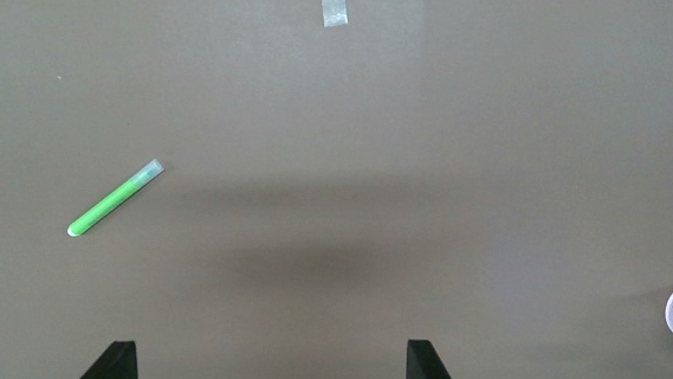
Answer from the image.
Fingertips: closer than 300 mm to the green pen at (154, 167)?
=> No
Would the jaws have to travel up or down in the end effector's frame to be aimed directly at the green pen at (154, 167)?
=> Up
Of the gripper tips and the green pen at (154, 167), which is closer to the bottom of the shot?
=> The gripper tips
